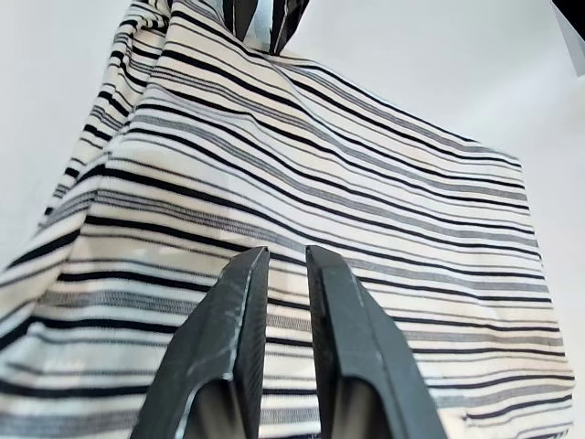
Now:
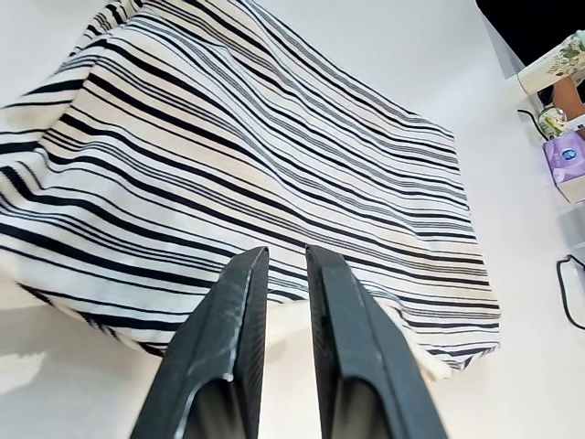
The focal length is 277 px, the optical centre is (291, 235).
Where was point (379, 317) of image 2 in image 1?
on the gripper
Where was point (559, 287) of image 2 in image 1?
out of view
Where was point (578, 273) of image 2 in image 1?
out of view
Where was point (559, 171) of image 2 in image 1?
out of view
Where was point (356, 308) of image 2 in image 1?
on the gripper
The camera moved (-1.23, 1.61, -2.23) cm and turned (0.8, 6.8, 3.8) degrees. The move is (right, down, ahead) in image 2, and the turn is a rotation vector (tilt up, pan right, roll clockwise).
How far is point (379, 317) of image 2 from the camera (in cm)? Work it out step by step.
Same point in image 1: it moves with the camera, so can't triangulate
Depth by eye ≈ 6.4 cm
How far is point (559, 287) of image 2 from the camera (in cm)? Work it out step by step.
Same point in image 1: out of view, so can't triangulate
Depth by eye ≈ 38.1 cm
